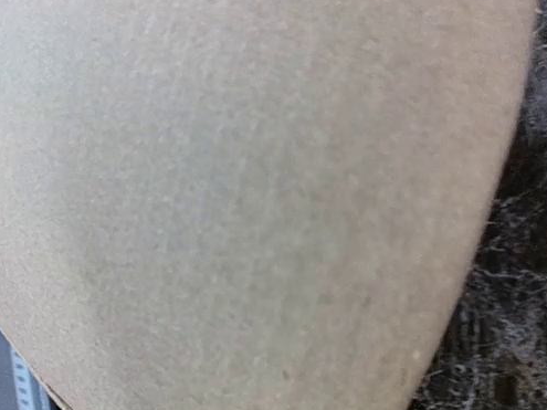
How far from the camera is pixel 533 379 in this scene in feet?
0.326

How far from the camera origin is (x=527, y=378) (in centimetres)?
10.1

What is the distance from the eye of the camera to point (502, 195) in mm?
116

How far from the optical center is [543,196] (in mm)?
108

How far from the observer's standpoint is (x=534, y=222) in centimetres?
10.9

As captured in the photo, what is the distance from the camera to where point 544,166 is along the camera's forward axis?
0.109 m

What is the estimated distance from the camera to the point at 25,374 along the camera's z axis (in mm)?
256

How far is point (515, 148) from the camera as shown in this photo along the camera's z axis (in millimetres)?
115

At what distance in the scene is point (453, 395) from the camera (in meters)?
0.113
